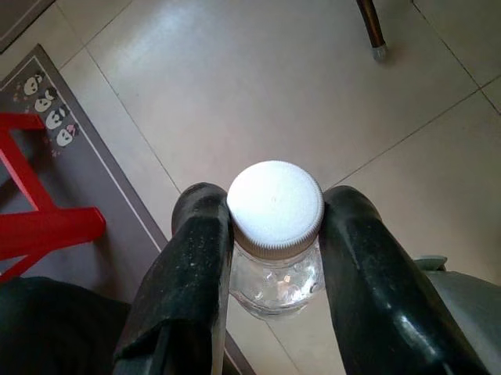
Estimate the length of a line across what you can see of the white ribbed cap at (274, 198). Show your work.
Real span ≈ 2.9 cm
Opposite edges: (266, 162), (288, 257)
Span in the image = √((288 - 266)² + (257 - 162)²) = 98 px
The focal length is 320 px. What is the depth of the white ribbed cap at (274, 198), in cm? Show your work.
Distance = focal length · real span / span in the image = 320 · 2.9 / 98 = 9.5 cm
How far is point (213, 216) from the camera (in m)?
0.075
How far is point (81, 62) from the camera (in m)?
0.740
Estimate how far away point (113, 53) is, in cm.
71.9
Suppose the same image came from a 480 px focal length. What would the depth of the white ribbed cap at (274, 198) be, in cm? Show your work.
Distance = focal length · real span / span in the image = 480 · 2.9 / 98 = 14.2 cm
